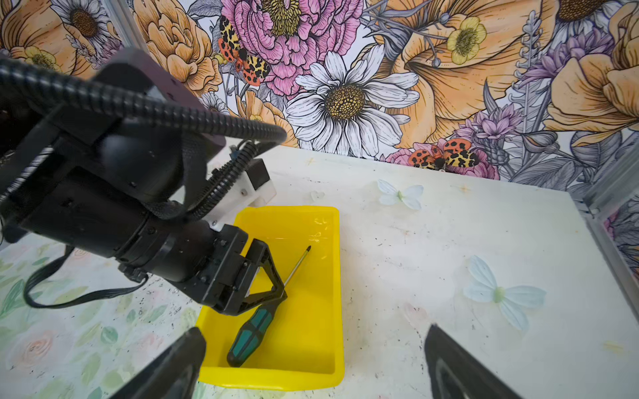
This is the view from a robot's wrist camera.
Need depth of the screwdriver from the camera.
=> About 29.7 cm
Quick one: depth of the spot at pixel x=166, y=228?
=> About 17.6 cm
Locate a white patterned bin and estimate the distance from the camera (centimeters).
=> No white patterned bin visible
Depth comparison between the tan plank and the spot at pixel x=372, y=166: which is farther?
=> No tan plank in this image
